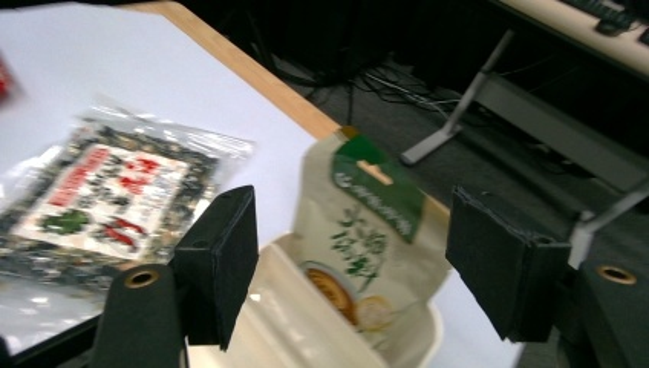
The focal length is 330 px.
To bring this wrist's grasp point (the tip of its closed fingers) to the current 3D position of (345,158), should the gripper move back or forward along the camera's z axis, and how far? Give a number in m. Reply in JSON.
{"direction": "forward", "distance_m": 0.103}

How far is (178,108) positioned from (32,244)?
0.23 metres

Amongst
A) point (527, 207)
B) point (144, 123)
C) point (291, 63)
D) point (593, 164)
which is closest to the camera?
point (144, 123)

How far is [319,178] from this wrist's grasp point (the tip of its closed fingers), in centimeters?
13.5

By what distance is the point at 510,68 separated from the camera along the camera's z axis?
5.399ft

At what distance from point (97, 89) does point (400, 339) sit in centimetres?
45.4

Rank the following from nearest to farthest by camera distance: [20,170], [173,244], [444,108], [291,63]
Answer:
[173,244], [20,170], [291,63], [444,108]

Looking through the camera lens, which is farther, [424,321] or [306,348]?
[306,348]

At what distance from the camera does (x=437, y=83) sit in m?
2.04

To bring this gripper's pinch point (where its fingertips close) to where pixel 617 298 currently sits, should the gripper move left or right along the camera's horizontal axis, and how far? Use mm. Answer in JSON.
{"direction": "right", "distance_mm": 41}

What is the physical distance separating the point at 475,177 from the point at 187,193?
4.999ft

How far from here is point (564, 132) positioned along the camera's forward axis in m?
1.40

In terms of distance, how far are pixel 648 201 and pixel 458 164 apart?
106.5 cm

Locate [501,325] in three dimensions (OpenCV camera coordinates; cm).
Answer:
(4.0, 3.2, 7.4)

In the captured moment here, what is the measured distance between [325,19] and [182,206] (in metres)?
1.43

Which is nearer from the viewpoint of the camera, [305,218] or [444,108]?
[305,218]

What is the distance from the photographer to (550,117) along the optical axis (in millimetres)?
1411

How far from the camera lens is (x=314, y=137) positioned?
47.6cm

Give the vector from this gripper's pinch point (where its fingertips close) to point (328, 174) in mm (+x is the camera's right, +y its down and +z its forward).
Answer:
(-6, -14, 124)

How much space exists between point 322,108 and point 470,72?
3.025 feet

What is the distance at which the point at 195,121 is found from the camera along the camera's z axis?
42.7cm

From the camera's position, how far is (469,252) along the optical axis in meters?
0.09

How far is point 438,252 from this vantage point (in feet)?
0.61

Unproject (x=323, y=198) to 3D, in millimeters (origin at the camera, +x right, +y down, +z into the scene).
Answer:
(0, 11, 250)

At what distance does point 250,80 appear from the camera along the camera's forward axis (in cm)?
53.4

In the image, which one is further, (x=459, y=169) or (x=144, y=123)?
(x=459, y=169)

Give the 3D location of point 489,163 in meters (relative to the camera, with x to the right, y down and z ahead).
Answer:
(0.838, -0.106, 1.687)
